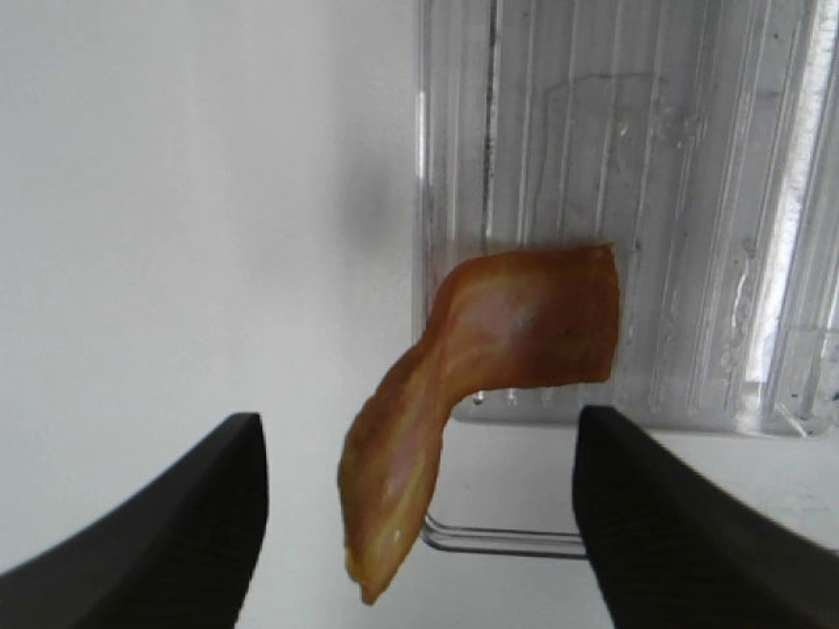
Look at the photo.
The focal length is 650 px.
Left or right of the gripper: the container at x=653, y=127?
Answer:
right
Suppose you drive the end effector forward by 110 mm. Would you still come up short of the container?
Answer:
nope
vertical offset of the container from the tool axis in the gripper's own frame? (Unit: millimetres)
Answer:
50 mm up
